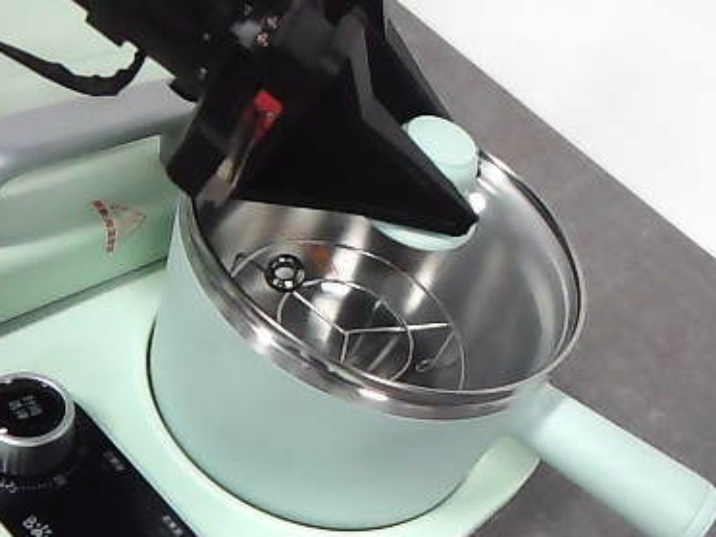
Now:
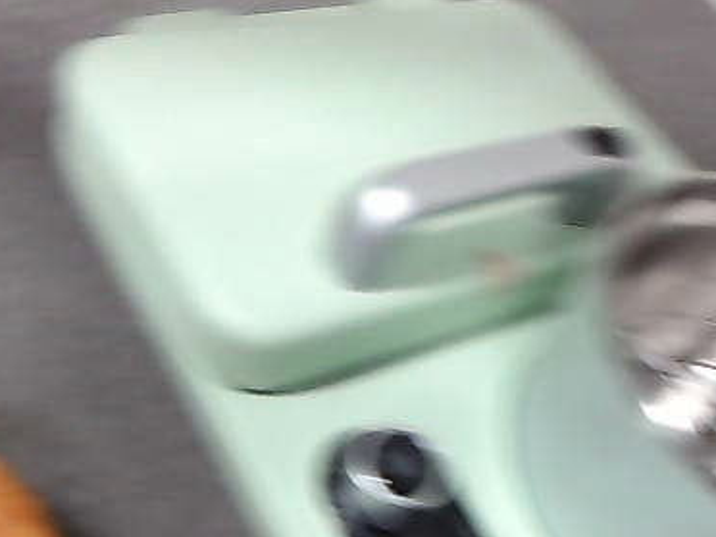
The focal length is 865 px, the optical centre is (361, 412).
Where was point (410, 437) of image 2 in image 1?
[43, 387]
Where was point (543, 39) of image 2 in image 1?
hidden
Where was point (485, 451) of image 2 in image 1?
[126, 389]
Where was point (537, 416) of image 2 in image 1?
[160, 345]
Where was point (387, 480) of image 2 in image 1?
[14, 424]
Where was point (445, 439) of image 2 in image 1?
[81, 384]
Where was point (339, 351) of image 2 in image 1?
out of view
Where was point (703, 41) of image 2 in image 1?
hidden
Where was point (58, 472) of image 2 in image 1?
out of view
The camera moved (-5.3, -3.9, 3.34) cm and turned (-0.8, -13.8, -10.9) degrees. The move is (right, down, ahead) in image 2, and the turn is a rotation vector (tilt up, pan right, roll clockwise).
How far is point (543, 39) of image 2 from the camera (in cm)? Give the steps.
In image 1: hidden, so can't triangulate
Depth by eye ≈ 43.9 cm
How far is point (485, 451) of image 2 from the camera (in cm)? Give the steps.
In image 1: (126, 389)
Lens distortion: small
Corrected for the turn = (126, 389) rotated by (0.8, 13.8, 10.9) degrees = (348, 355)
Disparity in x = 348 − 485 = -137 px
Pixels from centre = 348 − 361 = -13 px
Depth = (focal length × move right − pixels from centre × move ahead) / disparity = (865 × (-5.3) − (-13) × 3.34) / (-137) = (-4584.5 − (-43.42)) / (-137) = -4541.08 / (-137) = 33.1 cm
